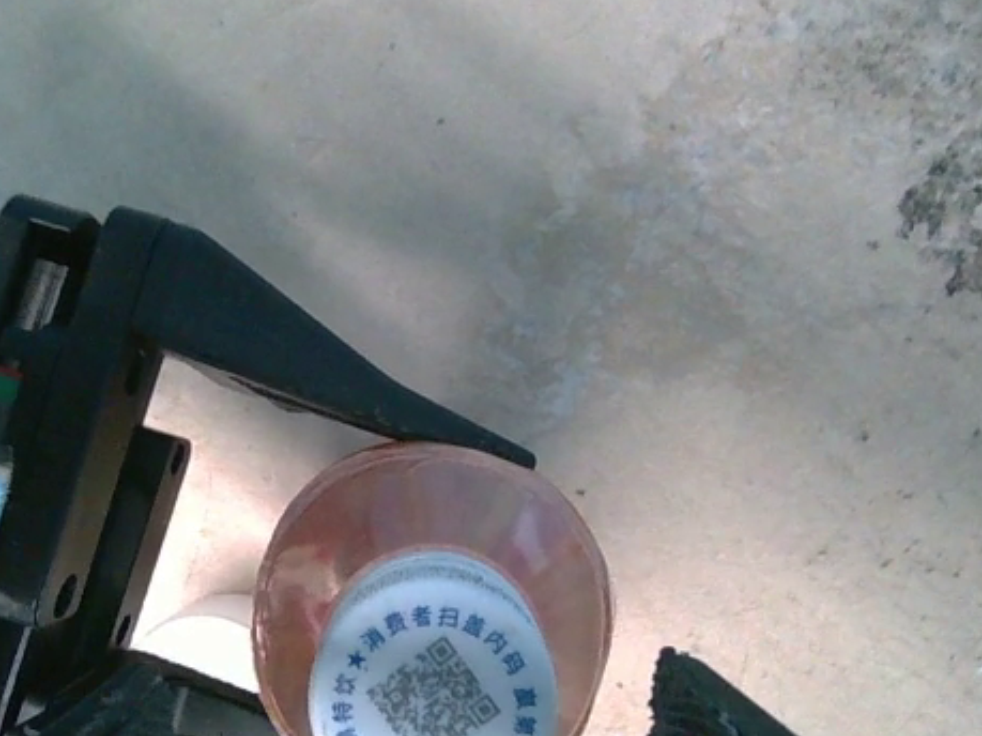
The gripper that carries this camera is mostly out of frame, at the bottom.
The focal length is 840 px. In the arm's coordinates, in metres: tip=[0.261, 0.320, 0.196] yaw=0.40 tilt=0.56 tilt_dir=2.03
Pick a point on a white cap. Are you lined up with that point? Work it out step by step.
White cap: at (431, 679)
Where the gripper would land: (413, 702)
Offset right in the picture ≈ 0.002 m
Offset up in the picture ≈ 0.002 m
Picture right, in the arm's axes = (cos(yaw), sin(yaw)) = (cos(0.40), sin(0.40)) = (0.921, 0.389)
Picture up, in the arm's axes = (-sin(yaw), cos(yaw)) = (-0.389, 0.921)
Move = offset right * picture right + offset up * picture up = 0.002 * (0.921, 0.389) + 0.002 * (-0.389, 0.921) = (0.001, 0.003) m
Goal = tip + move = (0.261, 0.320) + (0.001, 0.003) = (0.262, 0.323) m
Length of the move = sqrt(0.001^2 + 0.003^2) = 0.003 m
Lined up (within 0.02 m)? 0.003 < 0.02, so yes
